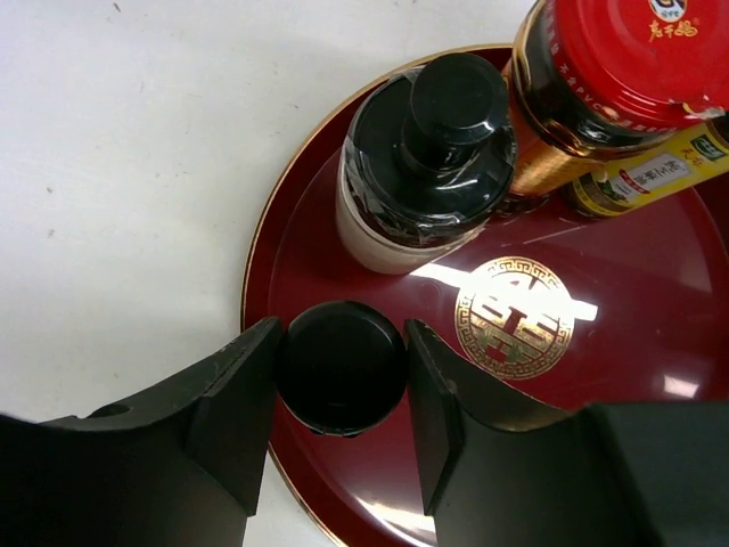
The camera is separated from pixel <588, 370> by 255 mm.
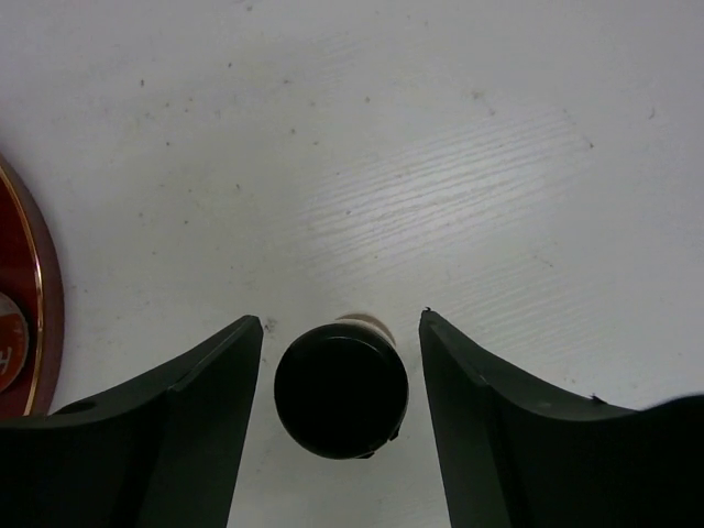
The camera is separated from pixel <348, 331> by 133 mm.
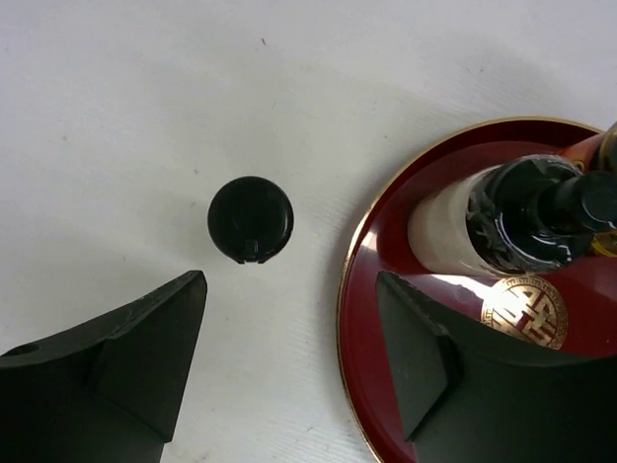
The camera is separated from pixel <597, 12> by 326 mm.
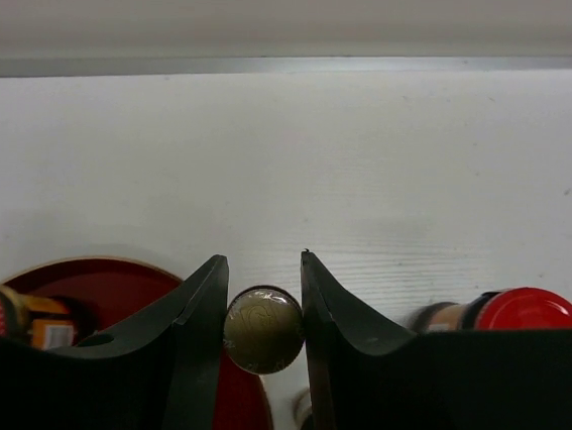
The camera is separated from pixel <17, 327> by 222 mm.
